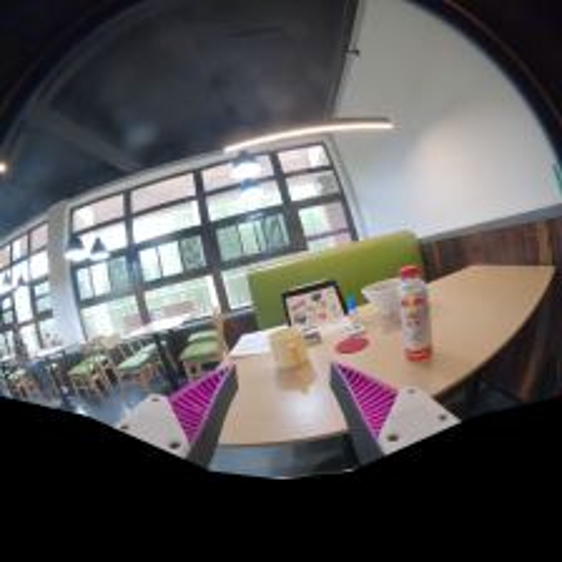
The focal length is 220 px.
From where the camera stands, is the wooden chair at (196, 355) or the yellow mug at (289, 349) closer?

The yellow mug.

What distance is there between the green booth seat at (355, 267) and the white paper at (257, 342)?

0.945 m.

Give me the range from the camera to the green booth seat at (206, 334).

2.504 m.

